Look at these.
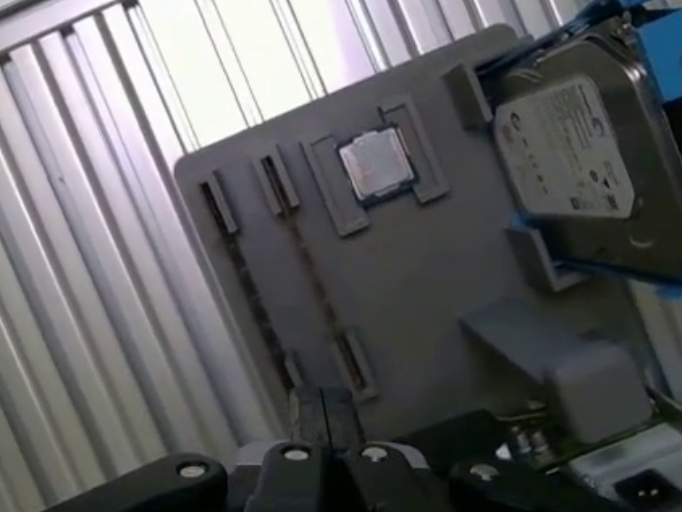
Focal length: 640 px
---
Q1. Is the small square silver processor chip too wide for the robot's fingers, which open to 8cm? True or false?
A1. False

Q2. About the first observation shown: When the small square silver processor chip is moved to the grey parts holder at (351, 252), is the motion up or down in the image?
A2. Down

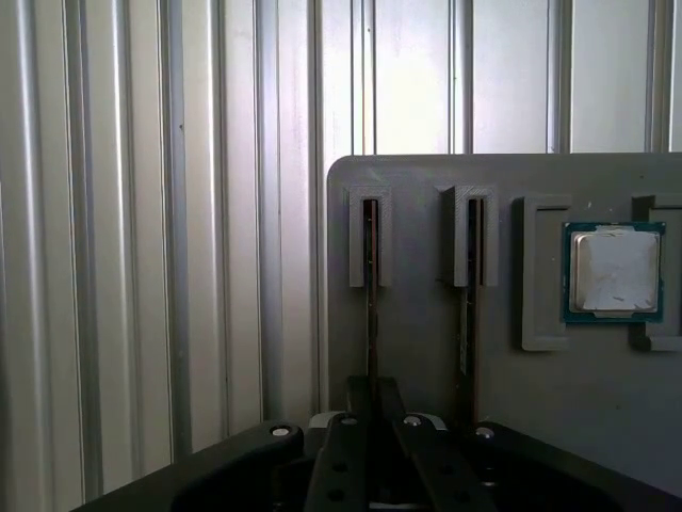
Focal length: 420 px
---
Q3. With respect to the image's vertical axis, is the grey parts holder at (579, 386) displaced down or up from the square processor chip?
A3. Down

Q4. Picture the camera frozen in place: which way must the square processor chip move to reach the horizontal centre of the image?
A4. Left

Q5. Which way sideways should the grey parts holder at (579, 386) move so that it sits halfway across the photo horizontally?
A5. Left

